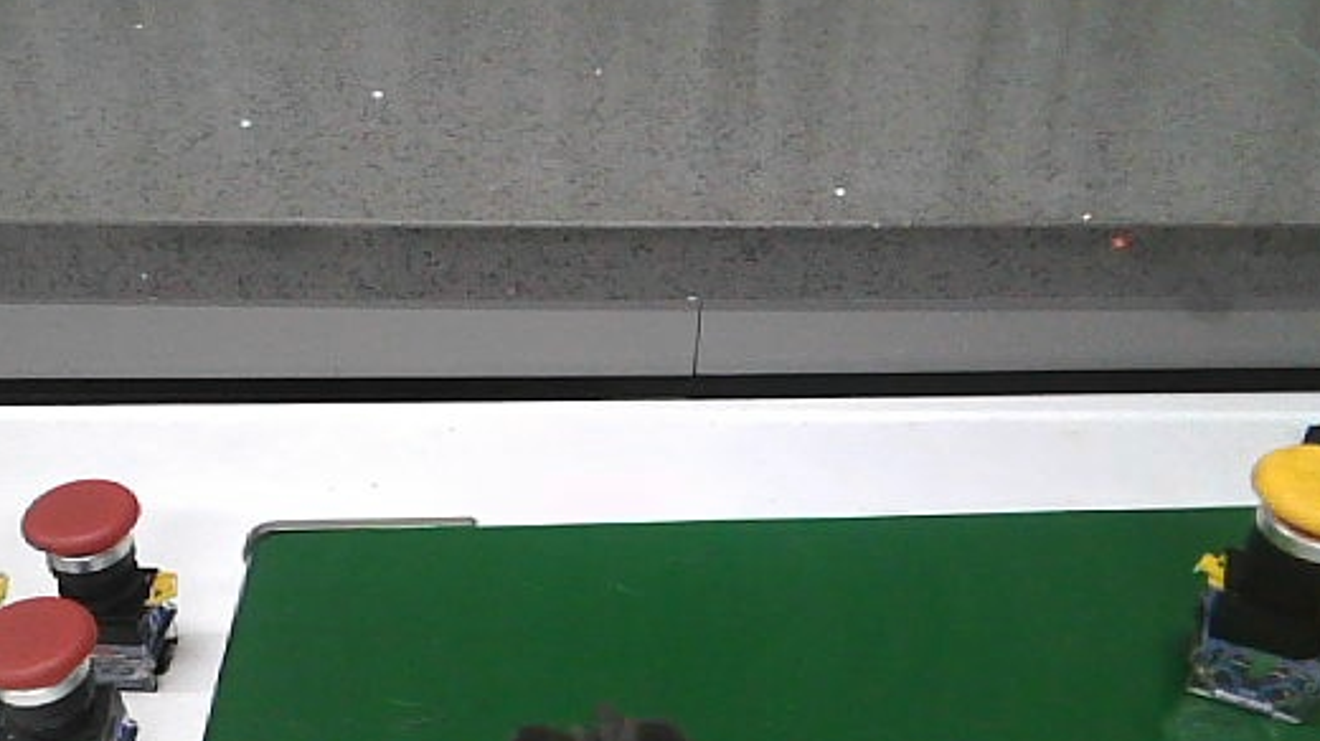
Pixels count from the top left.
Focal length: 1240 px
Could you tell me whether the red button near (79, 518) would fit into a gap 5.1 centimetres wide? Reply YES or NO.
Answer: YES.
